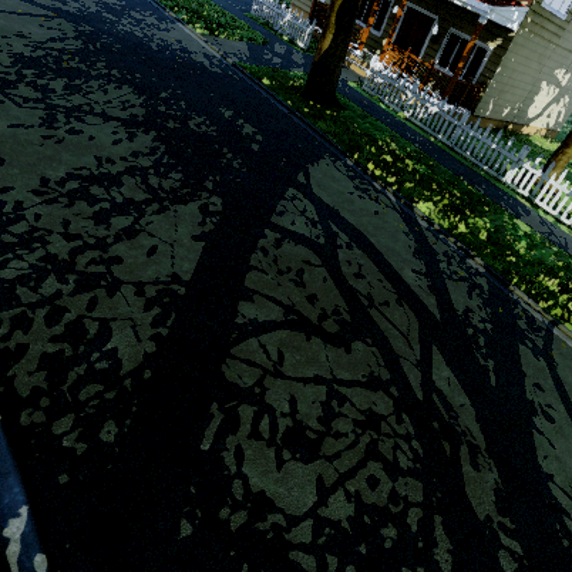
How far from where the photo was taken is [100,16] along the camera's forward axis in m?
11.7

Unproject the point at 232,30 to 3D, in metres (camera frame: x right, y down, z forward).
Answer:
(-1.63, -8.27, 14.94)

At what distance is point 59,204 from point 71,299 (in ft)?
5.14

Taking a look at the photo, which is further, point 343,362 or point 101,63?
point 101,63

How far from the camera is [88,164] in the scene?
20.3 ft

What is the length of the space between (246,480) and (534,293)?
5796 millimetres

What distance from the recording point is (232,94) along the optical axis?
10.3 metres

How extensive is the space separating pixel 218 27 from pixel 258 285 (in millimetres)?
12838

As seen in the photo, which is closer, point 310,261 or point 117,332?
point 117,332

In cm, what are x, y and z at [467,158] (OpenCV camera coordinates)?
(506, -352, 1200)

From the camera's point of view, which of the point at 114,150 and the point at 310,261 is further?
the point at 114,150

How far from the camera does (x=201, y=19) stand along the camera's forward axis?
49.7ft

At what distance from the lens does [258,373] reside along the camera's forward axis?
4.24m

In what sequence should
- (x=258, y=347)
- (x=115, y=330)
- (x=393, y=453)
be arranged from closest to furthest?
(x=393, y=453) → (x=115, y=330) → (x=258, y=347)

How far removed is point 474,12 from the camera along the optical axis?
13791 mm

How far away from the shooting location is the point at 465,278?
272 inches

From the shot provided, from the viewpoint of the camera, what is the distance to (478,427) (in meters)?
4.45

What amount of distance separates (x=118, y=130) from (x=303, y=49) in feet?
38.4

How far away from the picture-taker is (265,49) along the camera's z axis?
1467cm

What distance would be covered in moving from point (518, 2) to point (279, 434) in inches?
627

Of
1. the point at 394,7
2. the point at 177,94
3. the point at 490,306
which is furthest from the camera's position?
the point at 394,7

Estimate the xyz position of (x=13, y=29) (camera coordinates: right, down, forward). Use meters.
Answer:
(-5.00, -4.80, 9.14)

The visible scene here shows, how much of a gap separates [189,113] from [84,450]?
6.86 meters
